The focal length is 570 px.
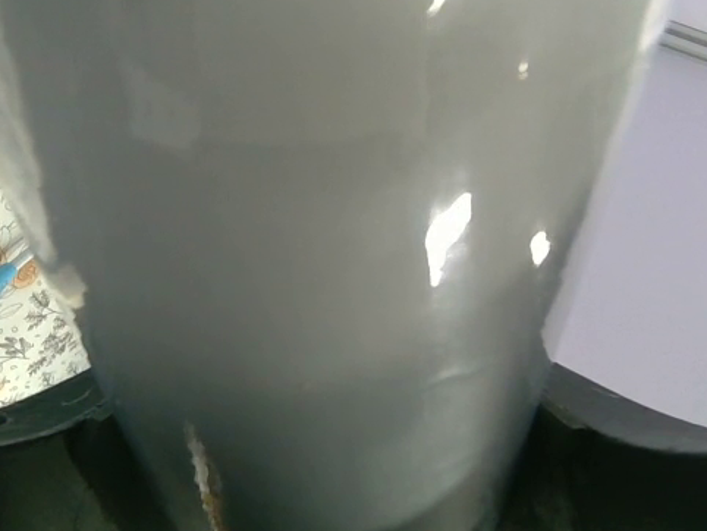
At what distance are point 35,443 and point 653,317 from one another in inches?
34.29

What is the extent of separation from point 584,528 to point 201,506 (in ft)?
0.16

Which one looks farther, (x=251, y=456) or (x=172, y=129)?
(x=251, y=456)

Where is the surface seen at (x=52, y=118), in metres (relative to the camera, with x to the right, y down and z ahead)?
(-0.027, -0.013, 0.050)

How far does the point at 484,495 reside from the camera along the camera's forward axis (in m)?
0.09

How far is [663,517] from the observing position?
2.13 inches

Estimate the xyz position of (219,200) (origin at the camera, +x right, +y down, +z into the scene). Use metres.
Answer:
(-0.012, -0.006, 0.051)

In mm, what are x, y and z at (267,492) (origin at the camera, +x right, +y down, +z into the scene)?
(-11, 28, 71)

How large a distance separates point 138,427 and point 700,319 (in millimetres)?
881

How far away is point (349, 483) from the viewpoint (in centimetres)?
7.0

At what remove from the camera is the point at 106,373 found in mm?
74

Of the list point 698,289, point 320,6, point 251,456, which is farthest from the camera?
point 698,289

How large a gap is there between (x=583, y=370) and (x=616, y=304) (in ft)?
0.34

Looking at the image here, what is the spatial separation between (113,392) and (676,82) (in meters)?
0.94

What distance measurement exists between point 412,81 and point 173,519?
2.97 inches

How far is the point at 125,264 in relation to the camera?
57 mm

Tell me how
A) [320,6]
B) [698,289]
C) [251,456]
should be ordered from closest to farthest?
[320,6], [251,456], [698,289]

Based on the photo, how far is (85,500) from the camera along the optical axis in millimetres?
72

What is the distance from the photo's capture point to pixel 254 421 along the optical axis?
0.07 meters

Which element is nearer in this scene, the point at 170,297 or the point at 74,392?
the point at 170,297

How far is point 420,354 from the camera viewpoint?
0.06m

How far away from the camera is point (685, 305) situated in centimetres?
80.0

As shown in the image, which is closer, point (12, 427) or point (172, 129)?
point (172, 129)
